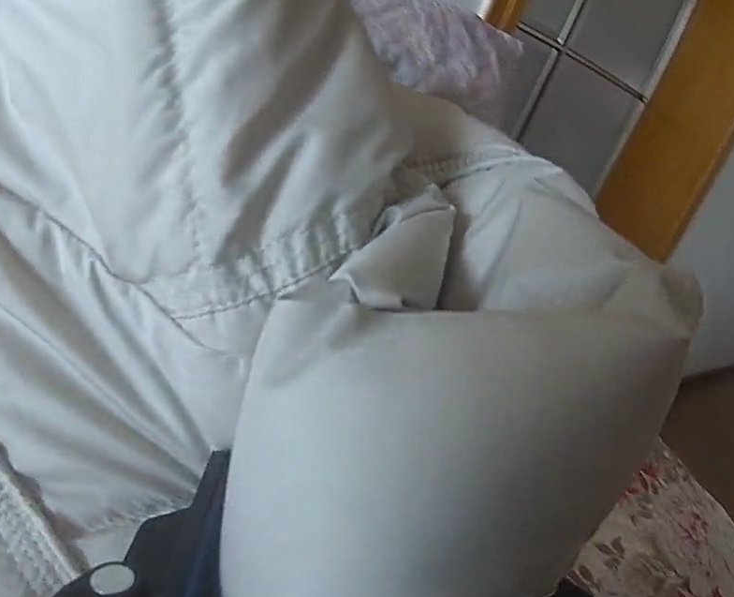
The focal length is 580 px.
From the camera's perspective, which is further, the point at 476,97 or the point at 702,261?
the point at 702,261

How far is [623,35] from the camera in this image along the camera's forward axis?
1.270 meters

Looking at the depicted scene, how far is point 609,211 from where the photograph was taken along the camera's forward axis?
1498 millimetres

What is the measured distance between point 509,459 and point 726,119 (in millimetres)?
1581

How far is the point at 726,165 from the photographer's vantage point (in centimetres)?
132.8

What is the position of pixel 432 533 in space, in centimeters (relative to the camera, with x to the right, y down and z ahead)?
(0.8, 2.6, 6.0)

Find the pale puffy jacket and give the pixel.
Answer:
(147, 248)

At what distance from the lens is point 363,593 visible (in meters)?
0.060

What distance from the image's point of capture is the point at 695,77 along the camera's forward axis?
1297 millimetres

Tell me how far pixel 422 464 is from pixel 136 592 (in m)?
0.044

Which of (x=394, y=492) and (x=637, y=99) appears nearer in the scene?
(x=394, y=492)

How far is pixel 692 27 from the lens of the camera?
128.8 cm

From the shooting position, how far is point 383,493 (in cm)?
6.0

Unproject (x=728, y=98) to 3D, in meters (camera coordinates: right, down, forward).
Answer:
(0.958, -0.535, 1.228)

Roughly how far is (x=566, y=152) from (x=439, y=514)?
151.5cm

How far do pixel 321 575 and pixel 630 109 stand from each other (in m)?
1.677

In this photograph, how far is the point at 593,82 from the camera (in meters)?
1.319
